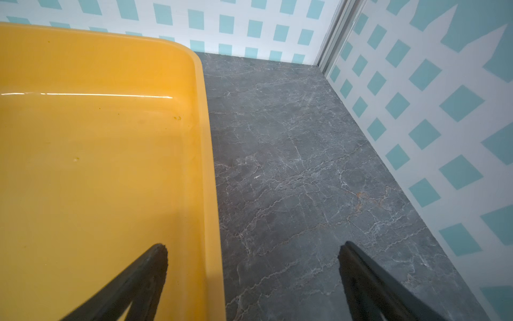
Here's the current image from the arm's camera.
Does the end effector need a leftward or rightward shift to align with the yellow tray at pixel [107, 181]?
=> left
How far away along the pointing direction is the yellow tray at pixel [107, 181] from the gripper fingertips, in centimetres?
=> 7.8
